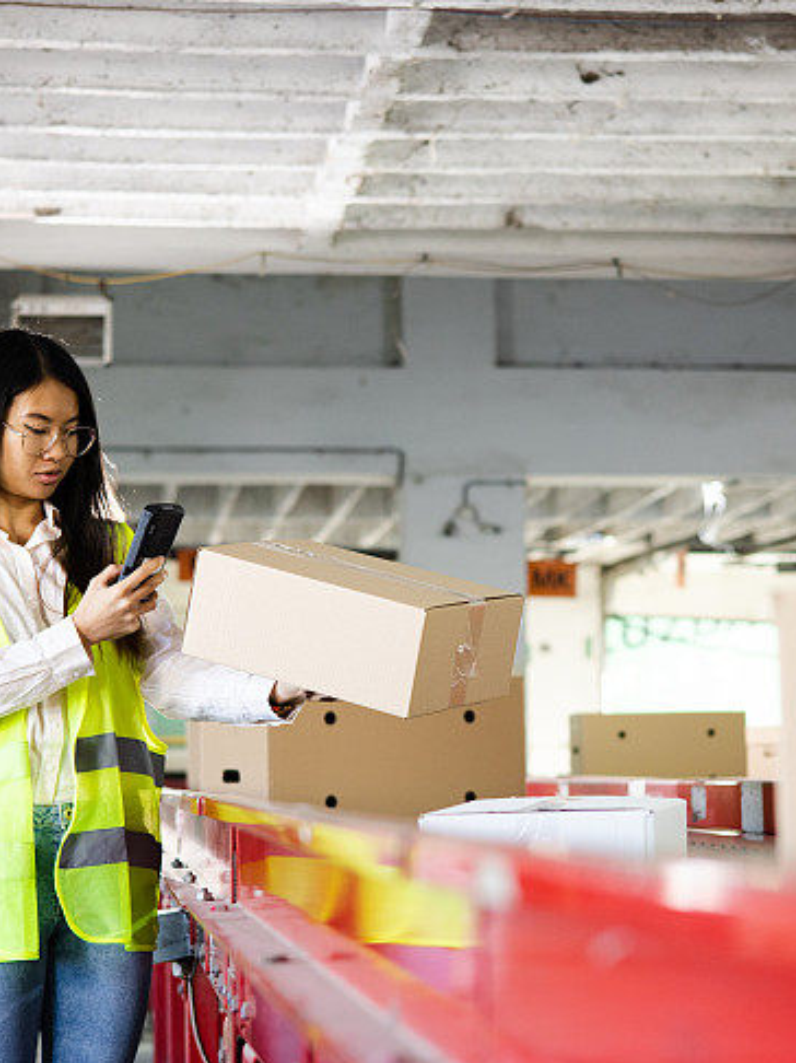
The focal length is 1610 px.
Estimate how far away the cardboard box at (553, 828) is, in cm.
201.6
